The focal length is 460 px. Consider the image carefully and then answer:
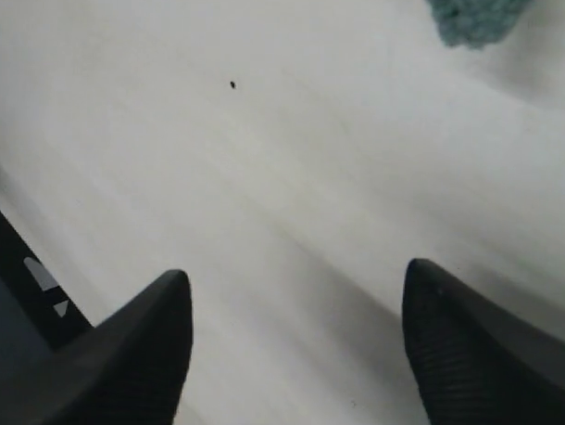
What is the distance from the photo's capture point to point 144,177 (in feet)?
0.81

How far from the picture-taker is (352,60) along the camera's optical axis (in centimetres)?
17.3

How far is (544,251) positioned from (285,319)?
0.339ft

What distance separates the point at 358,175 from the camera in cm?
17.5

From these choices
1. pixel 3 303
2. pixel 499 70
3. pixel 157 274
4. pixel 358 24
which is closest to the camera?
pixel 499 70

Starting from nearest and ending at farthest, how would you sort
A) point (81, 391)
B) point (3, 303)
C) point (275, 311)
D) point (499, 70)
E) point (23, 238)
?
point (81, 391) → point (499, 70) → point (275, 311) → point (23, 238) → point (3, 303)

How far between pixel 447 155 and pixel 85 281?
0.23 meters

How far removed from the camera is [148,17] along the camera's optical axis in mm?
235

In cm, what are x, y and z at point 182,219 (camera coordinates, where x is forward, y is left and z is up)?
(23.2, 5.1, -0.3)

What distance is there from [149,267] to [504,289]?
0.571ft

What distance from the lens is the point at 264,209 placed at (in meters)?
0.20

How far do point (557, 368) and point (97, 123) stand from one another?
259 mm

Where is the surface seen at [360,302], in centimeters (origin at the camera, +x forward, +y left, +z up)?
(17.9, -3.0, -3.5)

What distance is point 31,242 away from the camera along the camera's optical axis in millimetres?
325

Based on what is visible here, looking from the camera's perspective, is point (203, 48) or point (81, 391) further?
point (203, 48)

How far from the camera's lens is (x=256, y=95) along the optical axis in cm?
20.0

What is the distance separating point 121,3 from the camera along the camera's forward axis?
0.25 meters

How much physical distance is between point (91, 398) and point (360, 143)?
133 mm

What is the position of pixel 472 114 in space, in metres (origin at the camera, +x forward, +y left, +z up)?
(0.150, -0.063, 0.032)

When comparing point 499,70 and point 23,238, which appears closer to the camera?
point 499,70

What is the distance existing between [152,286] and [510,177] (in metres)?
0.11

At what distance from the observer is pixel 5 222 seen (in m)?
0.39
